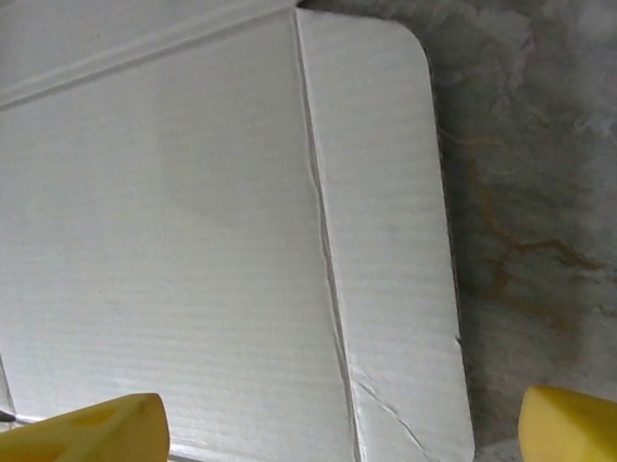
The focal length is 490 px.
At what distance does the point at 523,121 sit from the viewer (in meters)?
0.11

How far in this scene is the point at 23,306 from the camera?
22.6 cm

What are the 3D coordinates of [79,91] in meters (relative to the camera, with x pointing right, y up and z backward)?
(-0.084, 0.051, -0.184)

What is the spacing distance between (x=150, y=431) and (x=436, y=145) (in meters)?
0.09

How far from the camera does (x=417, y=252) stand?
0.419 ft

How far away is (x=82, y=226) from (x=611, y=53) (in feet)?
0.60

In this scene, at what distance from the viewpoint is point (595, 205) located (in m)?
0.10

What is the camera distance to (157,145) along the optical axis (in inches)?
6.62

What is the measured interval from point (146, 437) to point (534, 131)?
0.10m

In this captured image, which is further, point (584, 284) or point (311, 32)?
point (311, 32)

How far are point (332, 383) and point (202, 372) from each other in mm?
52

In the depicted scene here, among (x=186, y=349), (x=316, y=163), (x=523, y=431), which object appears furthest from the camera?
(x=186, y=349)

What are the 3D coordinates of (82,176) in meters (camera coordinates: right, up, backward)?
(-0.086, 0.021, -0.191)

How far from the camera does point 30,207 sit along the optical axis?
0.21 meters

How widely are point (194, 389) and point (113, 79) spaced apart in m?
0.11

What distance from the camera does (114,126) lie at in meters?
0.18

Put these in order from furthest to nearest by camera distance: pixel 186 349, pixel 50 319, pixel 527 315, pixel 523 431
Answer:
1. pixel 50 319
2. pixel 186 349
3. pixel 527 315
4. pixel 523 431

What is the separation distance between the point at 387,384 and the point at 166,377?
0.09 m

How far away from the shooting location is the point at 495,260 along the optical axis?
11.8 centimetres

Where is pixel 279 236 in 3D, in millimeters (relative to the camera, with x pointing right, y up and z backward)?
(-8, -2, -149)

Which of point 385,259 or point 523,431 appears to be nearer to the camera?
point 523,431

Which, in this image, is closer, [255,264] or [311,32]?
[311,32]

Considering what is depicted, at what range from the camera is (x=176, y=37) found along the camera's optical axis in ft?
0.51
